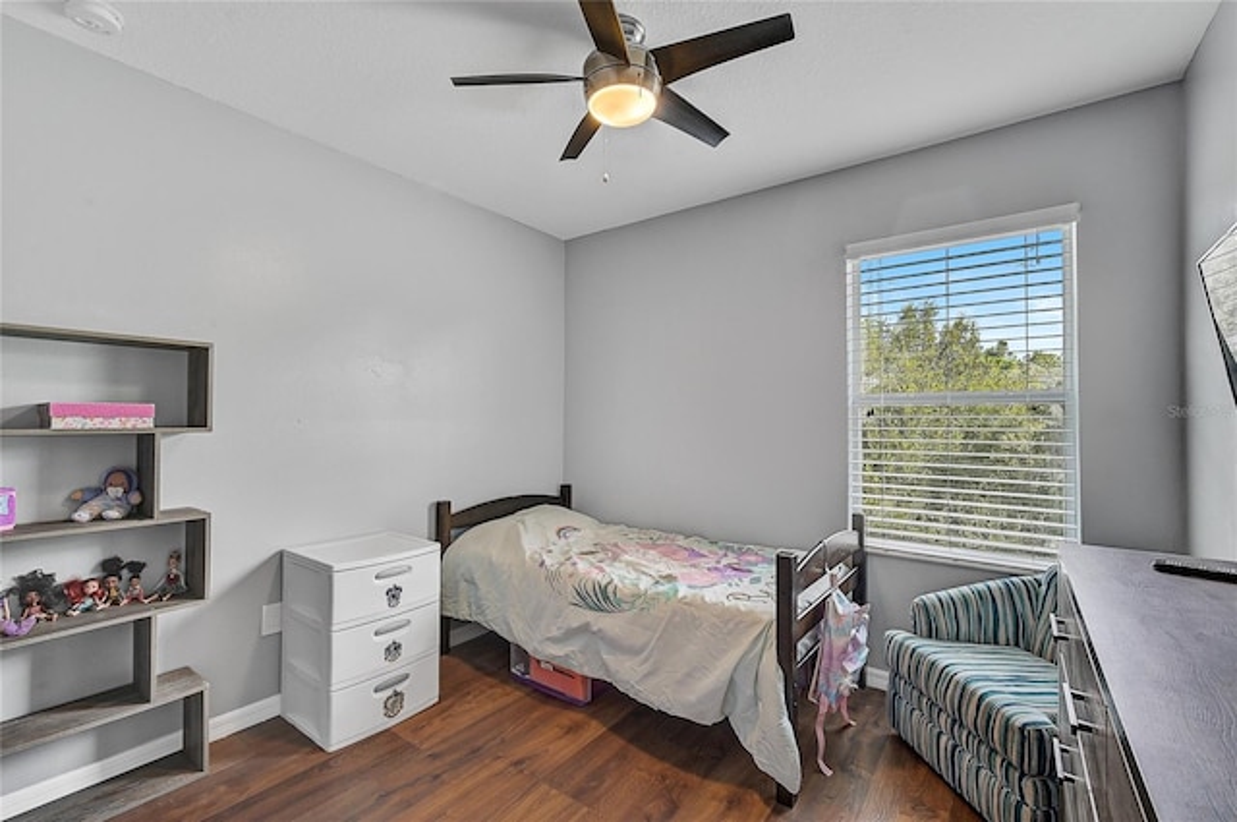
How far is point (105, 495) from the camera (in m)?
2.033
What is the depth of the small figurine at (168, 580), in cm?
222.1
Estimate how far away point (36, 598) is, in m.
1.906
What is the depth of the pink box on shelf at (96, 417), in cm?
190.5
